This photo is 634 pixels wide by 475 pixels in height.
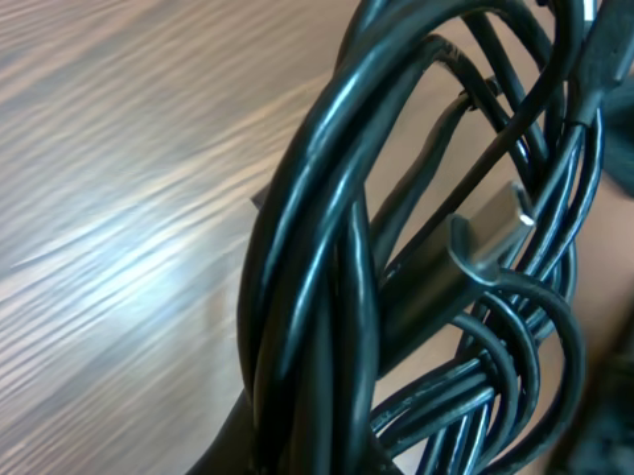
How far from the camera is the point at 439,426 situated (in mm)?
106

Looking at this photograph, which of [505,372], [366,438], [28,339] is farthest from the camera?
[28,339]

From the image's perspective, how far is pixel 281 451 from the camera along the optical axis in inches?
2.45

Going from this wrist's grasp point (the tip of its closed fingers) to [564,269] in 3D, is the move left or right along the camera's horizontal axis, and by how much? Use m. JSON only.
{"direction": "right", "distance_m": 0.073}

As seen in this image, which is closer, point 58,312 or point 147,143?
point 58,312

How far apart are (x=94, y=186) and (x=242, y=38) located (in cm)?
17.0

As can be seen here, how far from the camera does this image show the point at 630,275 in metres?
0.462

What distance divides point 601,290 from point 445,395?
0.419 meters

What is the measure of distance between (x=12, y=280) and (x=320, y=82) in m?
0.269

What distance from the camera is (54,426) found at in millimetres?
235

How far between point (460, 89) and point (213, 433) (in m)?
0.377

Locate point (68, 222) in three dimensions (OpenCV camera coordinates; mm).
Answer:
(-156, -9, 263)

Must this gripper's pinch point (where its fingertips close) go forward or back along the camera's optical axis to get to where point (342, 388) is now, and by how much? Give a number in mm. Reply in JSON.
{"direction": "back", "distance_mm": 35}

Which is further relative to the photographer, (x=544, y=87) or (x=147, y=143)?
(x=147, y=143)

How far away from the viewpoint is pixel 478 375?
0.348ft

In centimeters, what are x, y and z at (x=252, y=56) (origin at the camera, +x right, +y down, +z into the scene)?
(-5.2, -14.8, 34.8)

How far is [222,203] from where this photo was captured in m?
0.306

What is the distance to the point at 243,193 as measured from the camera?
31.4 cm

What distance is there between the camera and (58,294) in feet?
0.825

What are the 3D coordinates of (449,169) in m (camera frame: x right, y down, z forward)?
(0.121, -0.062, 0.394)

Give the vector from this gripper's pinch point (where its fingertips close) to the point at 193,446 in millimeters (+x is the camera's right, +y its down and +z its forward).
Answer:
(-73, 94, 164)

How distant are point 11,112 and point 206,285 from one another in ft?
0.543

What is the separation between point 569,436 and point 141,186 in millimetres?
384

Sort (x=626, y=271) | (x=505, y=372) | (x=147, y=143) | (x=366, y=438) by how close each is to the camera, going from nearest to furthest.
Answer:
(x=366, y=438) → (x=505, y=372) → (x=147, y=143) → (x=626, y=271)

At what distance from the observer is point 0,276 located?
242 mm

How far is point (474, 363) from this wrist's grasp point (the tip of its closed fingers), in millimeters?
43
